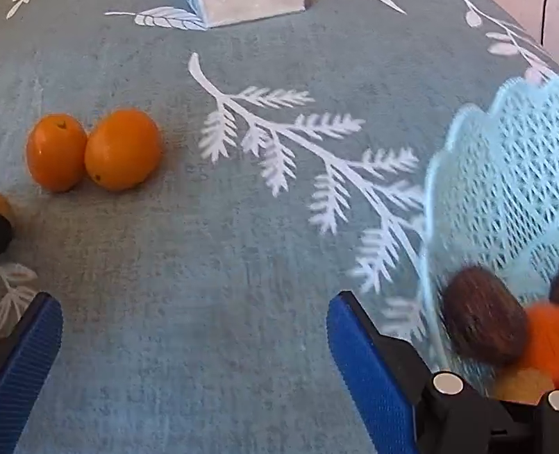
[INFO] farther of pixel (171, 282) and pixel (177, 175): pixel (177, 175)
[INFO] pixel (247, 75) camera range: 27 cm
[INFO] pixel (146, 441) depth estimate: 14 cm
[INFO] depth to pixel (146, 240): 19 cm
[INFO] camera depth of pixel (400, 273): 19 cm
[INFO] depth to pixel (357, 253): 19 cm
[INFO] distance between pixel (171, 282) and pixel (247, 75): 16 cm
